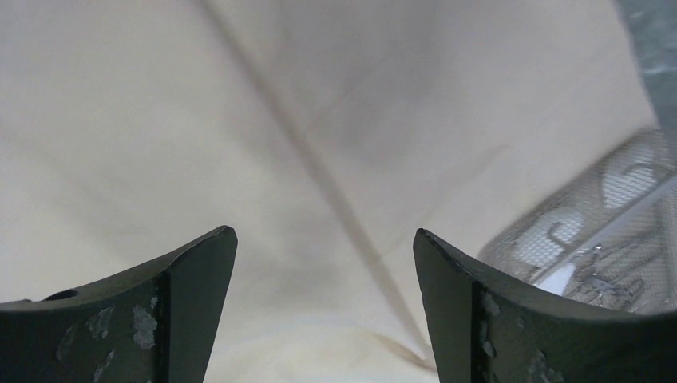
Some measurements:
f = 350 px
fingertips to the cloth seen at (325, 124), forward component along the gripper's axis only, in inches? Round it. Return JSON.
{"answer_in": 5}
